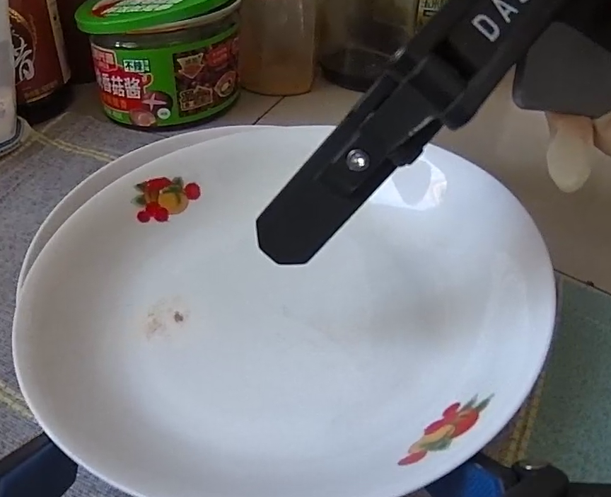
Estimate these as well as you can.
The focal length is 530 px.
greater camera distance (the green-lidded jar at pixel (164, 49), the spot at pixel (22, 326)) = the green-lidded jar at pixel (164, 49)
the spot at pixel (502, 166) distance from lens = 318 millimeters
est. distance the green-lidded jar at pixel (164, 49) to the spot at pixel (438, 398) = 240 millimeters
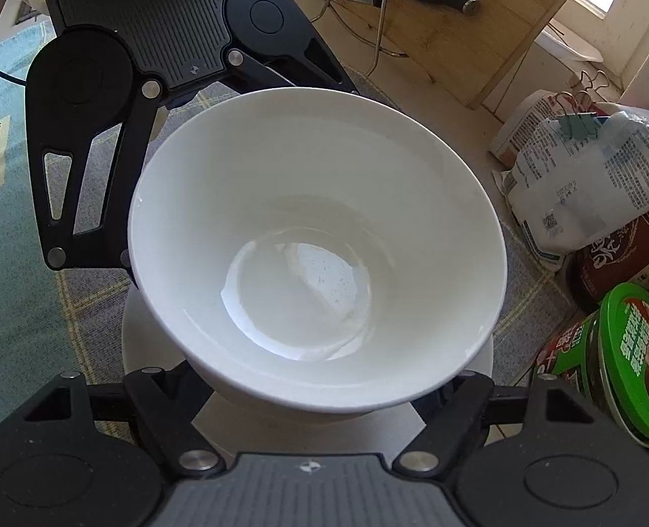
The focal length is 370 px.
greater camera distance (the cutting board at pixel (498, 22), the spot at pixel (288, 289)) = the cutting board at pixel (498, 22)
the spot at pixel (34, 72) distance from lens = 87 millimeters
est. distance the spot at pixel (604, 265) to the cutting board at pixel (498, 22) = 210 millimeters
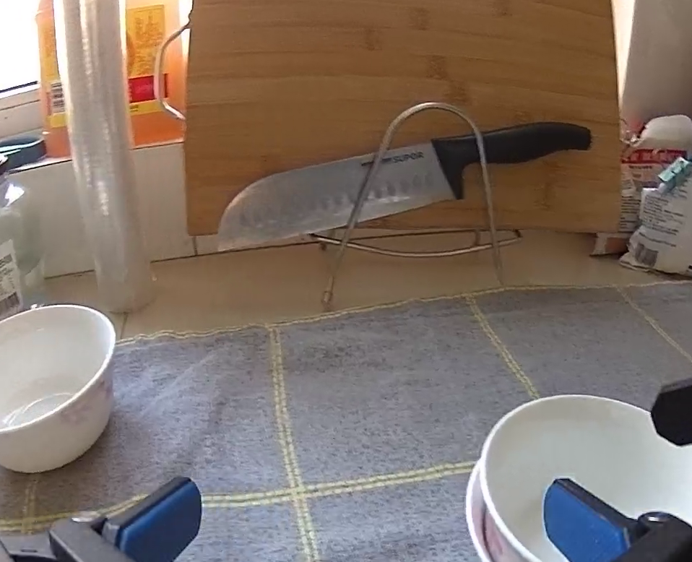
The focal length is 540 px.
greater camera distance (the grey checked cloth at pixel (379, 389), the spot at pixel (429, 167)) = the spot at pixel (429, 167)
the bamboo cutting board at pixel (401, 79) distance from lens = 392 millimeters
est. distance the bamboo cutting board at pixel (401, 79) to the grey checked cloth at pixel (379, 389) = 232 millimeters
